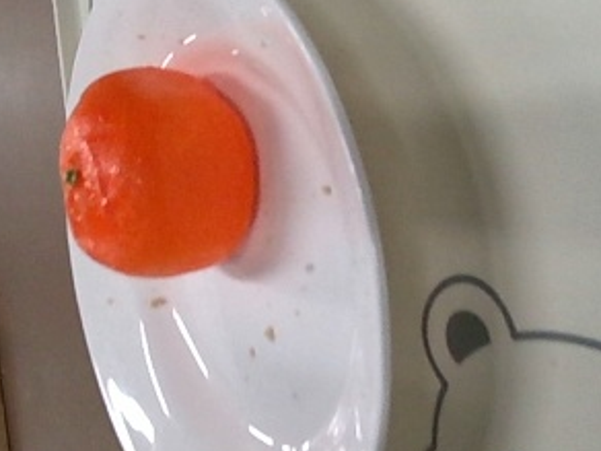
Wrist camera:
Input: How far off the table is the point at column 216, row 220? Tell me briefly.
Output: It's 2.8 cm up.
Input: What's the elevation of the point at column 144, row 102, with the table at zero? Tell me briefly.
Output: It's 4.7 cm up.
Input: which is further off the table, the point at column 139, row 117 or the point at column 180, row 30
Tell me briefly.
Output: It's the point at column 139, row 117.
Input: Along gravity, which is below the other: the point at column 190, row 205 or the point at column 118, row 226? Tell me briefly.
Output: The point at column 190, row 205 is lower.
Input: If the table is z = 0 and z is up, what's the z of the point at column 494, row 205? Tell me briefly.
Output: Its height is 0.0 cm.
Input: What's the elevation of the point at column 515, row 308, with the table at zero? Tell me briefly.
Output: Its height is 0.0 cm.
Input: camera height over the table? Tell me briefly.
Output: The camera is at 15.7 cm.
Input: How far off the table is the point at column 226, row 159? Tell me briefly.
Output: It's 2.3 cm up.
